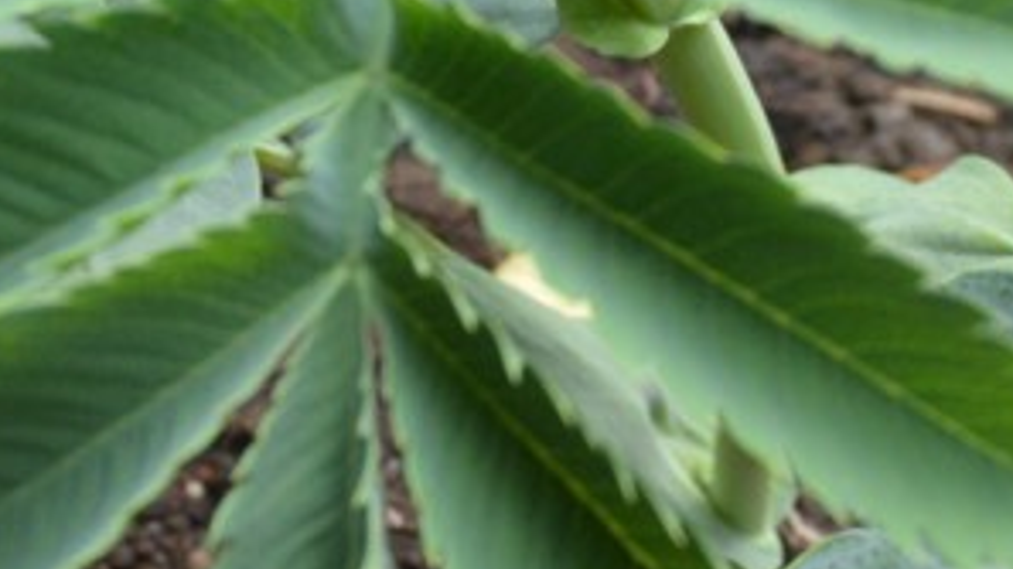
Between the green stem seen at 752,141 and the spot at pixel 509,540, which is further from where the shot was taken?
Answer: the green stem seen at 752,141
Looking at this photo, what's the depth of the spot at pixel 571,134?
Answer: about 30.5 centimeters
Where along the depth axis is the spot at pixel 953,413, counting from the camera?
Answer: about 29.6 centimeters
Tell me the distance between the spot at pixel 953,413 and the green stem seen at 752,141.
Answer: about 8.6 centimeters
